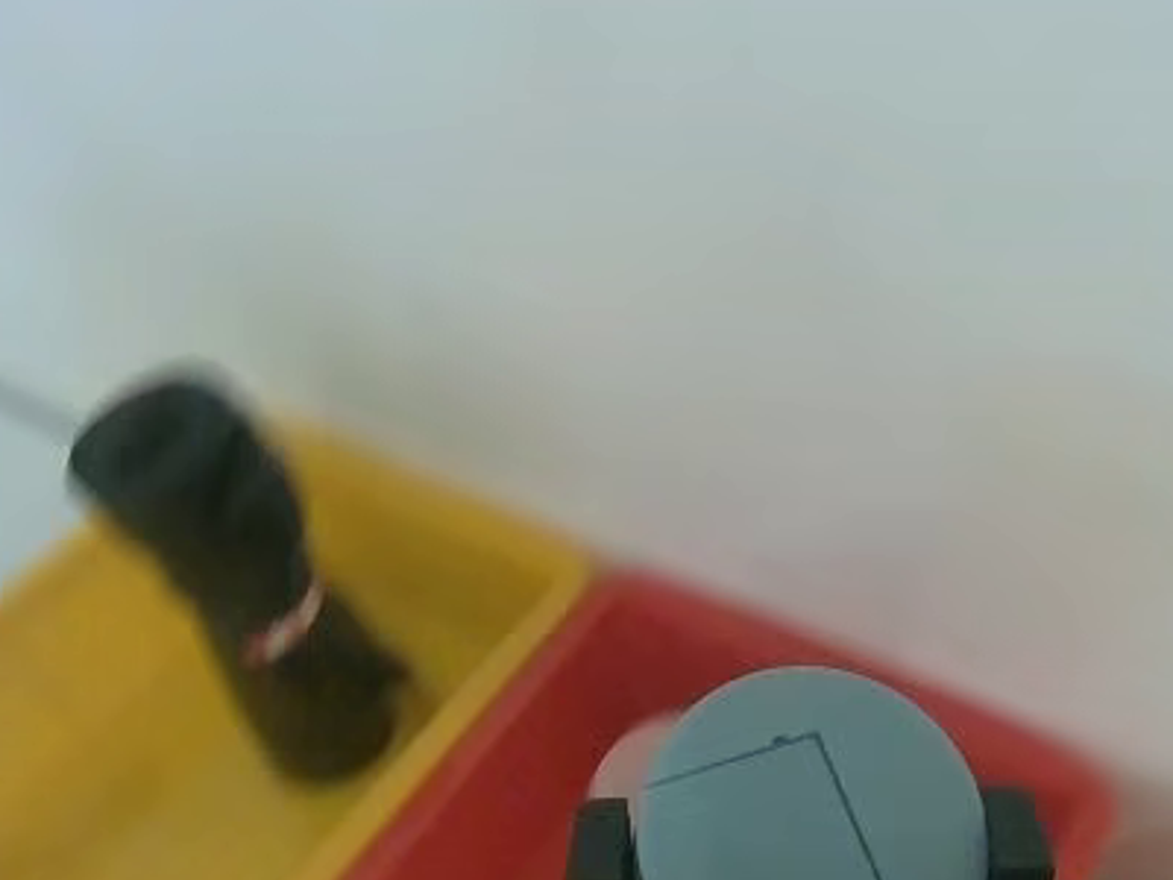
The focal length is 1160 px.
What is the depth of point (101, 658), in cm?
42.3
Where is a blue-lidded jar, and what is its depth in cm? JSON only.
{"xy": [787, 869], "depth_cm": 16.1}
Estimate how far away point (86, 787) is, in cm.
41.7
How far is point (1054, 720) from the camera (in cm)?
33.9
